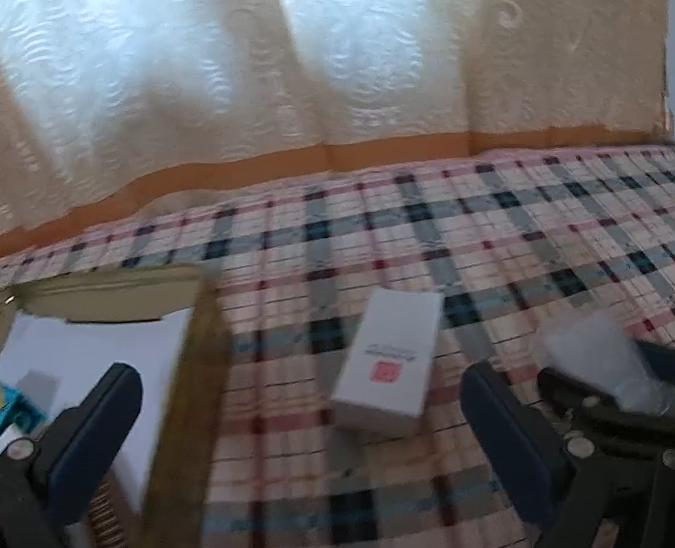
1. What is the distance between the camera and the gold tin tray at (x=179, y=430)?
0.141m
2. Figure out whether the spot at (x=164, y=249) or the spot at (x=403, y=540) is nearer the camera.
the spot at (x=403, y=540)
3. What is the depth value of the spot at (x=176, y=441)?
0.139m
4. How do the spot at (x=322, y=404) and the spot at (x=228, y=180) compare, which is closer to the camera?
the spot at (x=322, y=404)
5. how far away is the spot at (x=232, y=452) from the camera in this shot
0.173m
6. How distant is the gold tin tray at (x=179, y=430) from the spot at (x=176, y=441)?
0.005m
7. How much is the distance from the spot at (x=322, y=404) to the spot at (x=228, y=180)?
0.256m
